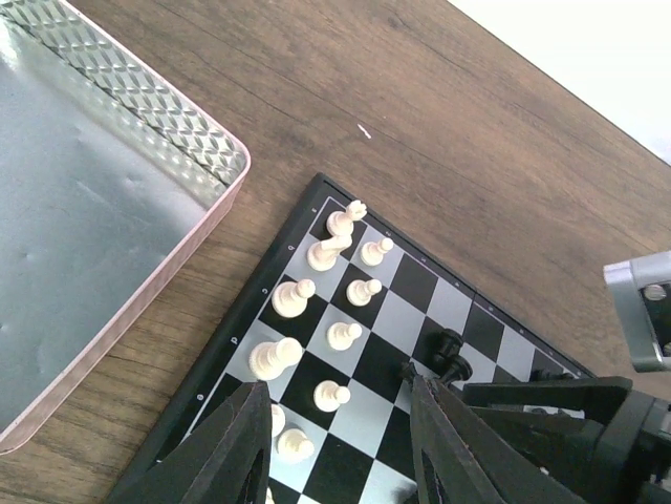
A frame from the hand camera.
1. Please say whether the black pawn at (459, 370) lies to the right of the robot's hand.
Yes.
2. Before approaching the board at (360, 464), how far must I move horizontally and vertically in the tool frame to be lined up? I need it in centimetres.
The in-plane displacement from the gripper axis to the board at (360, 464) amounts to 1.0 centimetres to the right and 12.3 centimetres down.
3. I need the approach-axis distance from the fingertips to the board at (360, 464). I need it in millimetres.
81 millimetres from the fingertips.
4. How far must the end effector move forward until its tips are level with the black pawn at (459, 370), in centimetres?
Approximately 12.9 centimetres.
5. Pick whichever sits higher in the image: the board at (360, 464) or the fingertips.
The fingertips are higher in the image.
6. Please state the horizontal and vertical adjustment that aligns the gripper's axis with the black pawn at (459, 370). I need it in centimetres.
Move the gripper 7.4 centimetres to the right and 9.9 centimetres down.
